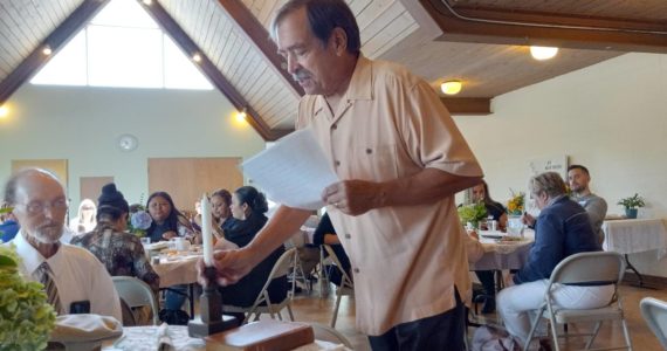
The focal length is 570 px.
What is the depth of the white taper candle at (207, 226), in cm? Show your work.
Endpoints: (205, 194), (209, 266)
Physical span ~ 14.1 cm
Span in pixels = sqrt((209 - 205)**2 + (266 - 194)**2) = 72 px
Depth = focal length * physical span / span in pixels = 570 * 14.1 / 72 = 111.6 cm
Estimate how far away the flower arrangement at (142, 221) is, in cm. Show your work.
Endpoints: (141, 209), (141, 236)
Physical span ~ 24.5 cm
Span in pixels = 236 - 209 = 27 px
Depth = focal length * physical span / span in pixels = 570 * 24.5 / 27 = 517.2 cm
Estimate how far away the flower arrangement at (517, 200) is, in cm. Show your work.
Endpoints: (511, 189), (511, 214)
Physical span ~ 25.8 cm
Span in pixels = 214 - 189 = 25 px
Depth = focal length * physical span / span in pixels = 570 * 25.8 / 25 = 588.2 cm
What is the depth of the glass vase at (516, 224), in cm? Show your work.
Endpoints: (515, 215), (515, 237)
Physical span ~ 17.7 cm
Span in pixels = 237 - 215 = 22 px
Depth = focal length * physical span / span in pixels = 570 * 17.7 / 22 = 458.6 cm
